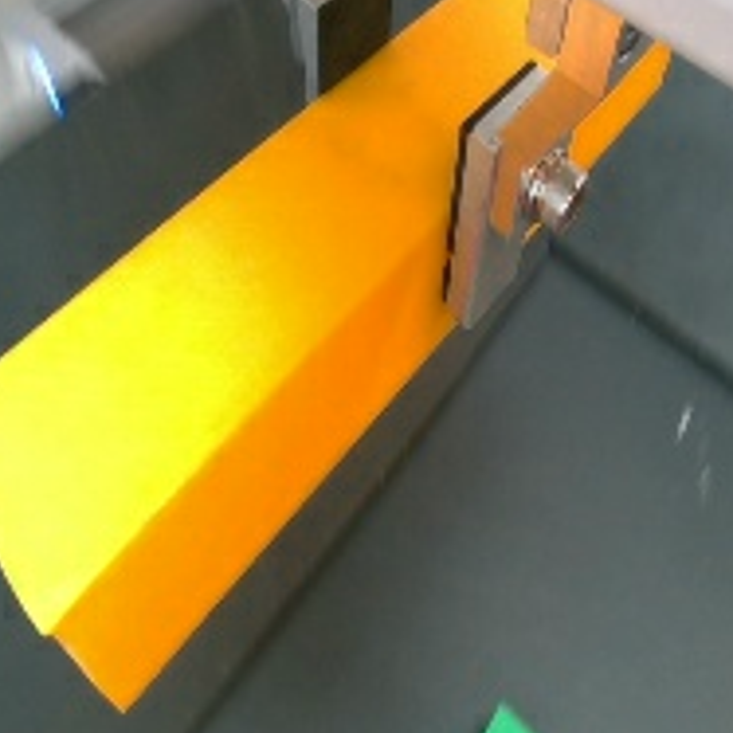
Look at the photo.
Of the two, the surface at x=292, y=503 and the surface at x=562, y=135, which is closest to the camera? surface at x=562, y=135
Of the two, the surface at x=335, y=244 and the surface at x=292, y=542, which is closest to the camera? surface at x=335, y=244
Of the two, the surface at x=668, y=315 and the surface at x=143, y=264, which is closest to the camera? surface at x=143, y=264
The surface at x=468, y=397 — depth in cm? 38.0
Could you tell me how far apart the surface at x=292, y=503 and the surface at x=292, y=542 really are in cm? 18.6
